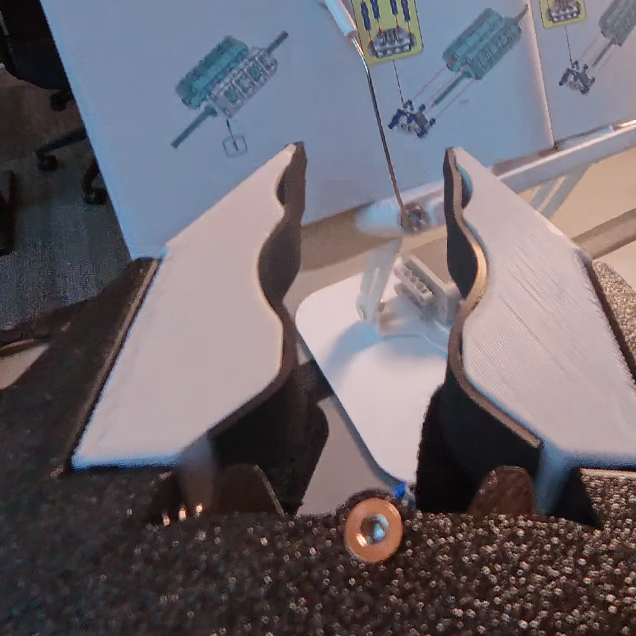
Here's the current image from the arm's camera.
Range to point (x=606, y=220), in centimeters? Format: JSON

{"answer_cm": 42.7}

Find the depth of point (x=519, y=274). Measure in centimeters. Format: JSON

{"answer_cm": 8.8}

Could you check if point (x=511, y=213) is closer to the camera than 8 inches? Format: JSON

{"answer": true}

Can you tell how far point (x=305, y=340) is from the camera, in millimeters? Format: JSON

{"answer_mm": 371}

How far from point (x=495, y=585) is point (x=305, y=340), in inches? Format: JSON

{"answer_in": 12.6}

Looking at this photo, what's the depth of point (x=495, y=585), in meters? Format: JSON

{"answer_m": 0.053}

